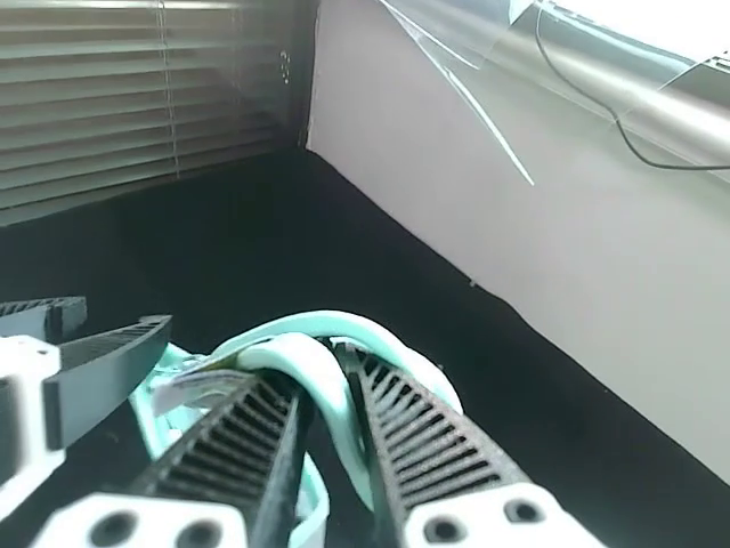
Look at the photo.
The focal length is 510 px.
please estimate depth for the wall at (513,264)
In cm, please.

54.3cm.

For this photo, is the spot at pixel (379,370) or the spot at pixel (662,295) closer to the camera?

The spot at pixel (379,370).

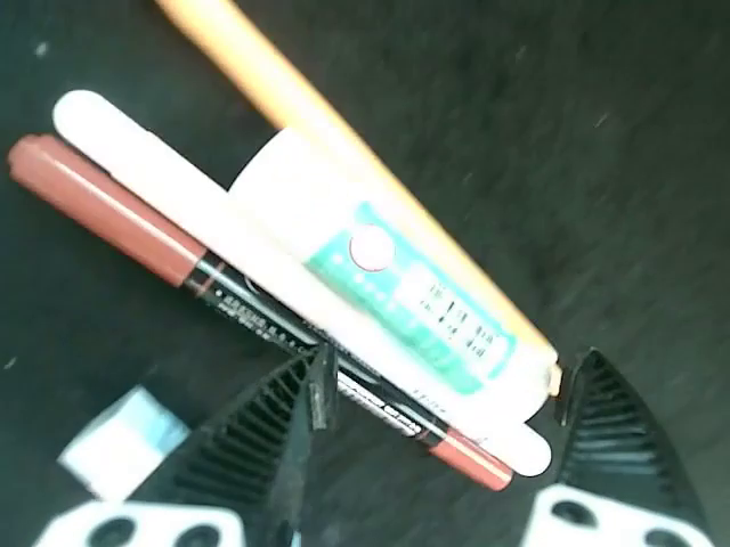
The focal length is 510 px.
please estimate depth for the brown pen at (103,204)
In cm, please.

12.3cm.

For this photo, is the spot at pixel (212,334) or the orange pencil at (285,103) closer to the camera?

The orange pencil at (285,103).

